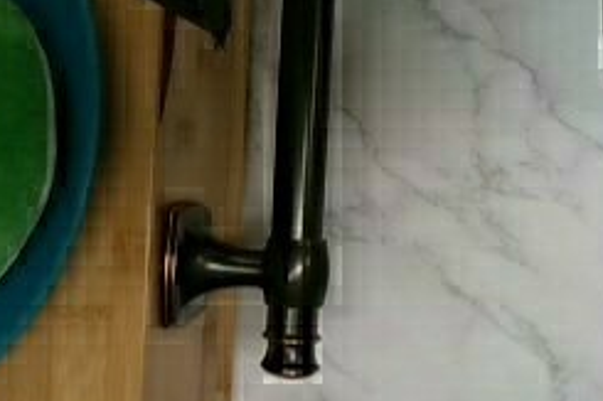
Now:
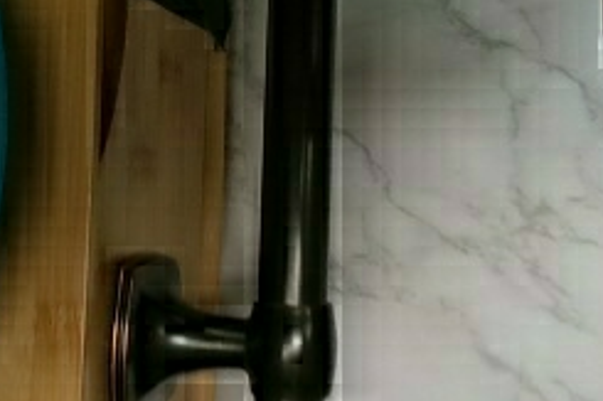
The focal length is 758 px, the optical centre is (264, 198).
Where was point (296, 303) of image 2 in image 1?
[300, 238]
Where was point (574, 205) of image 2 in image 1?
[523, 168]
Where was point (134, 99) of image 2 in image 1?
[180, 84]
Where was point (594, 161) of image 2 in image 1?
[539, 133]
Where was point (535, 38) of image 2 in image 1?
[496, 33]
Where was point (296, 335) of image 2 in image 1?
[299, 262]
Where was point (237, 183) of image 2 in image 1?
[255, 147]
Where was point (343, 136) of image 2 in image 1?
[341, 111]
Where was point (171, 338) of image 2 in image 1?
[206, 263]
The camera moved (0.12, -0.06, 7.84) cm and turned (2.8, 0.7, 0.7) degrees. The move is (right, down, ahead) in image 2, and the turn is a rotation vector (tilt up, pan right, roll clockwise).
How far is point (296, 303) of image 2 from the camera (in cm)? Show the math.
Same point in image 1: (300, 238)
Lens distortion: small
Without the rotation = (300, 238) rotated by (-2.8, -0.7, -0.7) degrees = (292, 275)
Shift in y = 275 − 303 = -28 px
Pixels from centre = 275 − 198 = 77 px
Depth = (focal length × move down − pixels from centre × move ahead) / shift = (758 × (-0.06) − 77 × 7.84) / (-28) = (-45.48 − 603.68) / (-28) = -649.16 / (-28) = 23.2 cm
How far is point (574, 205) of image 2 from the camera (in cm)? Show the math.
Same point in image 1: (523, 168)
Lens distortion: small
Without the rotation = (523, 168) rotated by (-2.8, -0.7, -0.7) degrees = (512, 202)
Shift in x = 512 − 574 = -62 px
Pixels from centre = 512 − 264 = 248 px
Depth = (focal length × move right − pixels from centre × move ahead) / shift = (758 × 0.12 − 248 × 7.84) / (-62) = (90.96 − 1944.32) / (-62) = -1853.36 / (-62) = 29.9 cm
